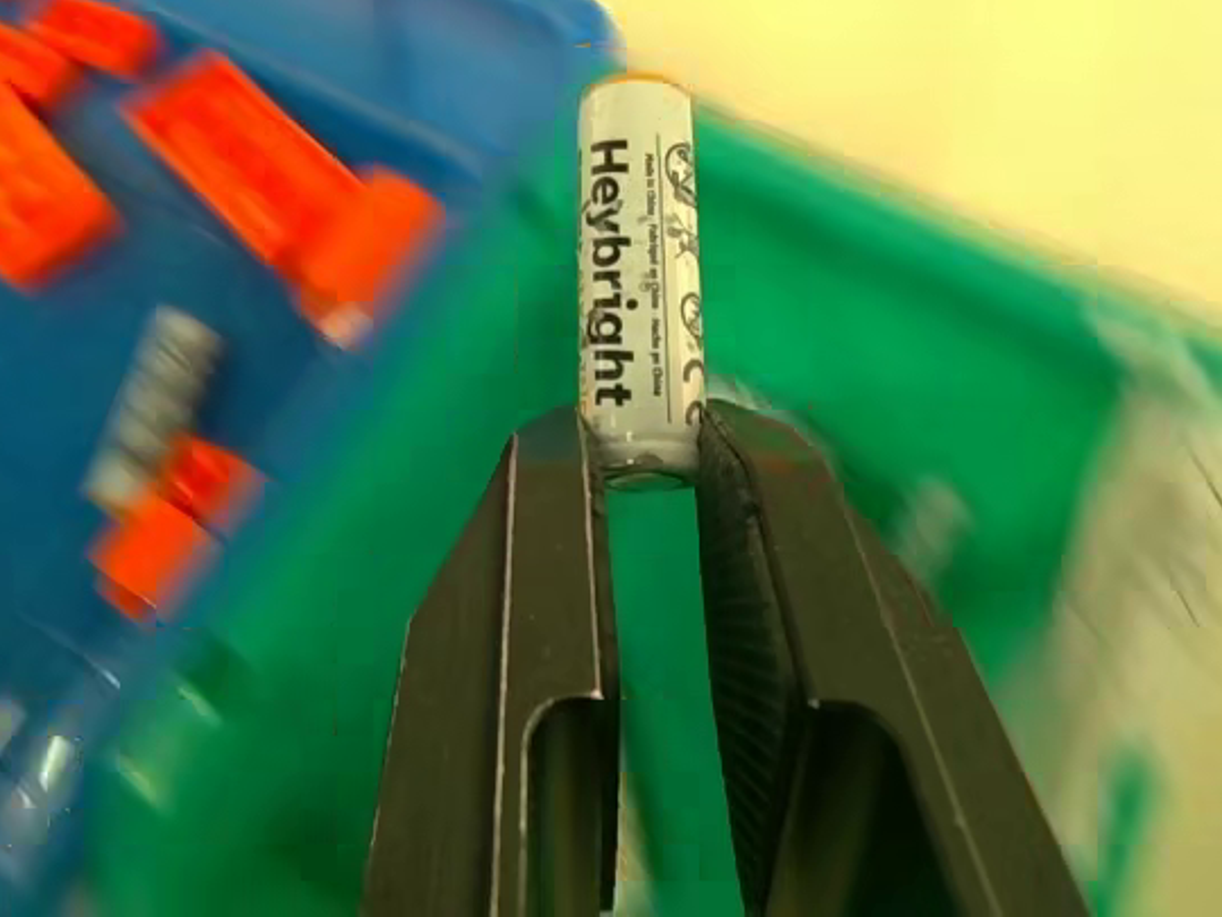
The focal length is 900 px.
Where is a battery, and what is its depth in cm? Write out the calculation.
Position in the image: (637, 272)
Opposite edges: (580, 278), (700, 276)
Apparent size = sqrt((700 - 580)^2 + (278 - 276)^2) = 120 px
Real size ≈ 1.3 cm
Distance from the camera = focal length * real size / apparent size = 900 * 1.3 / 120 = 9.8 cm
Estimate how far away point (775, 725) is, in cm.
6.0
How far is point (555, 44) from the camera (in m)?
0.21
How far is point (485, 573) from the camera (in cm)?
6.7
